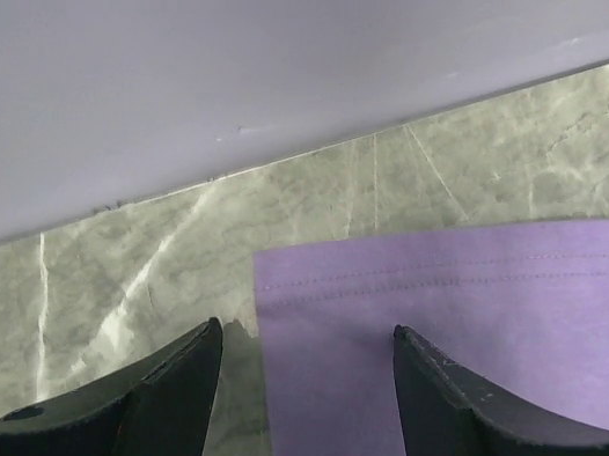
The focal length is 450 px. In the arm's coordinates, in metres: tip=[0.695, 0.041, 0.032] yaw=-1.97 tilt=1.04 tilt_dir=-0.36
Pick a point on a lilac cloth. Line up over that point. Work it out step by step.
Lilac cloth: at (573, 313)
Going straight down, the gripper lands at: (307, 335)
Error right in the image ≈ 0.090 m
Error up in the image ≈ 0.009 m
Image right, in the arm's axes = (cos(yaw), sin(yaw)) = (cos(-1.97), sin(-1.97)) = (-0.389, -0.921)
Image up, in the arm's axes = (-sin(yaw), cos(yaw)) = (0.921, -0.389)
Move = error right · image right + error up · image up = 0.090 · (-0.389, -0.921) + 0.009 · (0.921, -0.389) = (-0.027, -0.086) m
Target = tip + move = (0.695, 0.041) + (-0.027, -0.086) = (0.668, -0.045) m
Distance to move = √((-0.027)² + (-0.086)²) = 0.090 m
Lined up before the move (within 0.02 m)? 0.090 ≥ 0.02, so no
